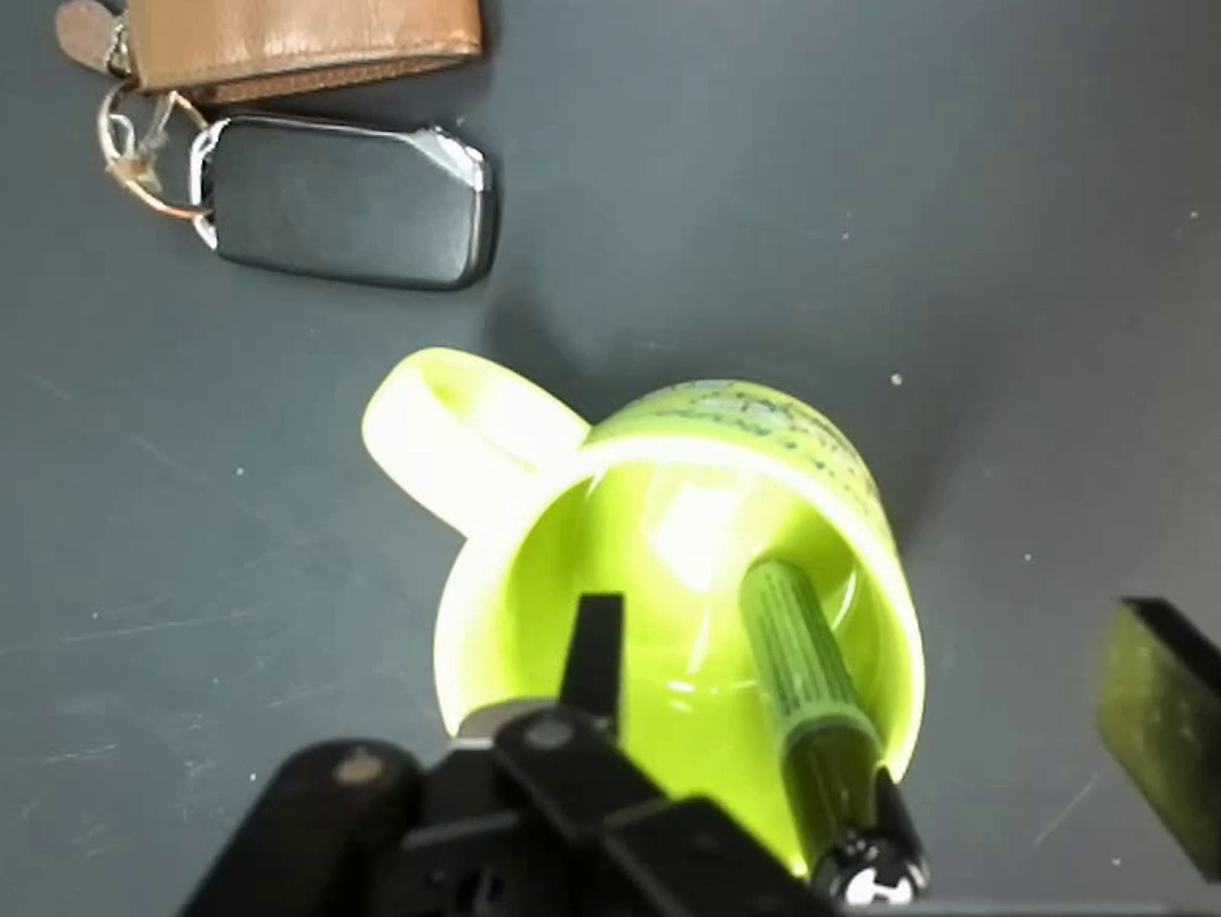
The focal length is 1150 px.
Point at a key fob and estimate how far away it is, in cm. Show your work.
Location: (347, 203)
Edges: (191, 190), (493, 213)
Size in the image = sqrt((493 - 191)^2 + (213 - 190)^2) = 303 px
True size ≈ 7.5 cm
Distance = focal length * true size / size in the image = 1150 * 7.5 / 303 = 28.5 cm
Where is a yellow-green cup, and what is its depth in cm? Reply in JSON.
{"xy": [633, 509], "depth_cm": 28.5}
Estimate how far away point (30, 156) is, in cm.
29.2
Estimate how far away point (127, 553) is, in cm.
31.6
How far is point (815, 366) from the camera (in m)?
0.280
